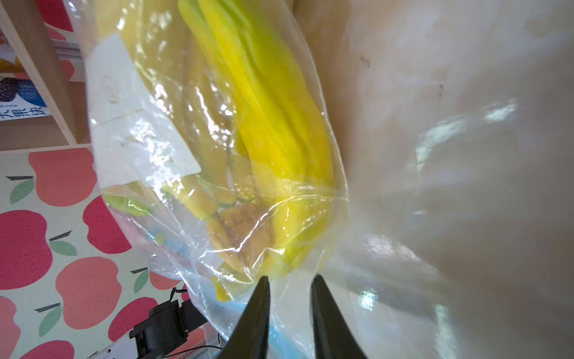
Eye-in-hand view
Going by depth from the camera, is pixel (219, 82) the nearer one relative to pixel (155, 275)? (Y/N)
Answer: Y
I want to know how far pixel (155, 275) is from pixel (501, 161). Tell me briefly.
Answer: Roughly 89.8 centimetres in a straight line.
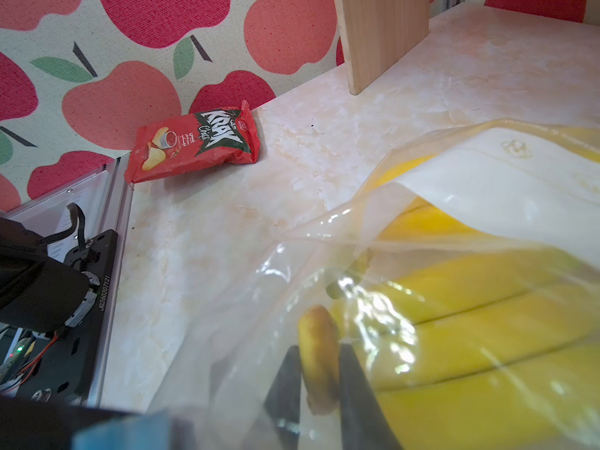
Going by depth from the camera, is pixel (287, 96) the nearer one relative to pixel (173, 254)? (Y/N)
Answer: N
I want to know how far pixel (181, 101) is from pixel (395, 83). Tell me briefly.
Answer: Roughly 39.8 centimetres in a straight line.
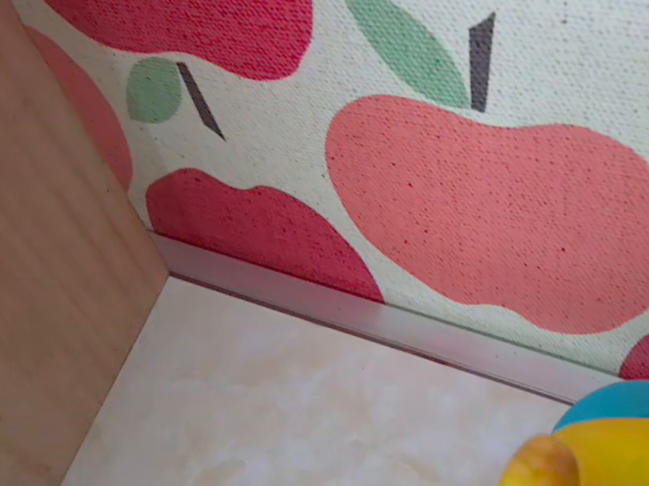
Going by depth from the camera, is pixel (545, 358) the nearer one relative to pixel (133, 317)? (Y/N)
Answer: Y
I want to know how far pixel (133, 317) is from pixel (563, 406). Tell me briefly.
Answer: Roughly 24.6 centimetres in a straight line.
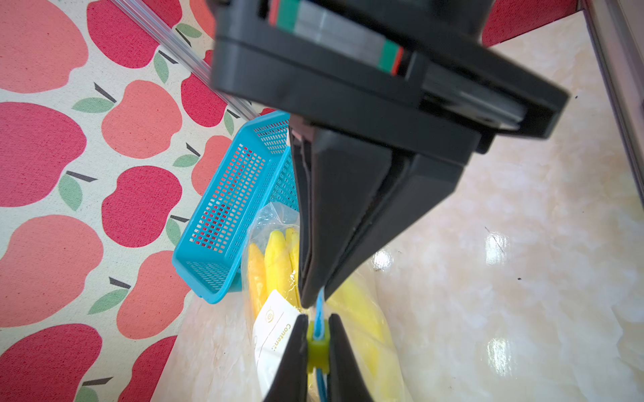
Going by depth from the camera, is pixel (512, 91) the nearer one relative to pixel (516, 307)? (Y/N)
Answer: Y
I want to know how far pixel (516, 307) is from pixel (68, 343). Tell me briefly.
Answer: Roughly 72.2 centimetres in a straight line.
